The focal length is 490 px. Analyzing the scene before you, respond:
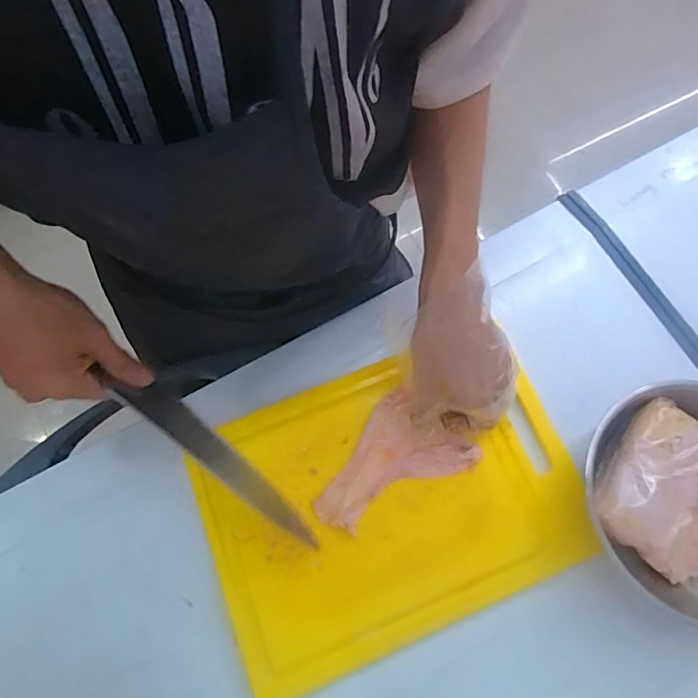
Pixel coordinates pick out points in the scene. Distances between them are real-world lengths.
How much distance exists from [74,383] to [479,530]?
1.231 feet

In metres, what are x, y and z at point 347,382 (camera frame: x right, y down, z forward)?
(0.000, 0.035, 0.511)

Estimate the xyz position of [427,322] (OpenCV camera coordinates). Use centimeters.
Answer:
(6.8, -2.3, 41.4)

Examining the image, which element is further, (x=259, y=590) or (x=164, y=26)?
(x=259, y=590)

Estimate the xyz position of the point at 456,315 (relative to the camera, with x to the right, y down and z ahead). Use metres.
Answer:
(0.090, -0.028, 0.398)

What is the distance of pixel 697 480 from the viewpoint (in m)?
0.429

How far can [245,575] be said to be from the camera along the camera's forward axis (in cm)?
46.2

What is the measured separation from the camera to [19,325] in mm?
364

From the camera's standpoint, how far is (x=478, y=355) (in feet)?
1.310

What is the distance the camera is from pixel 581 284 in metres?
0.557

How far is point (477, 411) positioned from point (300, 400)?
18.6 centimetres

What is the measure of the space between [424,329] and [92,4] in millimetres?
305

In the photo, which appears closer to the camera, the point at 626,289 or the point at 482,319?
the point at 482,319

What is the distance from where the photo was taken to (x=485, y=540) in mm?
460

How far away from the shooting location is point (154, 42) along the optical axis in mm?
209

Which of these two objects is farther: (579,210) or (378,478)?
(579,210)

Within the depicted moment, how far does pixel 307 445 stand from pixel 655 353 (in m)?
0.387

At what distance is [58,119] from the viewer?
0.788 ft

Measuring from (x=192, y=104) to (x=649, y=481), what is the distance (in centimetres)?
46.0

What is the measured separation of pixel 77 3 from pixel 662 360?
571 mm

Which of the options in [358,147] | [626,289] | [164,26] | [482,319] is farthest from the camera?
[626,289]

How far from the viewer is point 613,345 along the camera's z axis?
534 millimetres

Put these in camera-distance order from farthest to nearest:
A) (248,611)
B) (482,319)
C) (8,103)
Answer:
1. (248,611)
2. (482,319)
3. (8,103)
